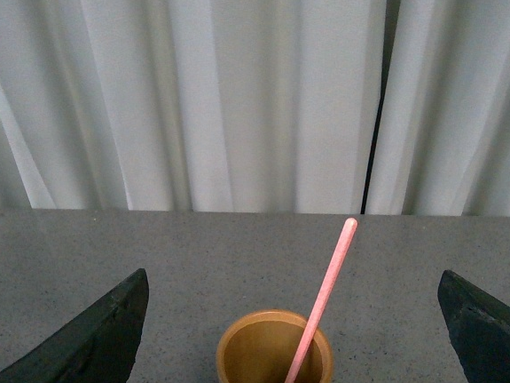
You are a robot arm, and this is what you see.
What's the approach-axis offset to the cup from the fingertips (centimeters)? Answer in a sentence. Answer: The forward offset of the cup from the gripper's fingertips along the tool axis is 11.7 centimeters.
how much do i slide the jaws over and up or down so they're lined up on the cup
In centimeters, please. Answer in a sentence. Answer: Aligning the claw with the cup in the end effector's frame takes 0.7 centimeters to the left and 18.2 centimeters down.
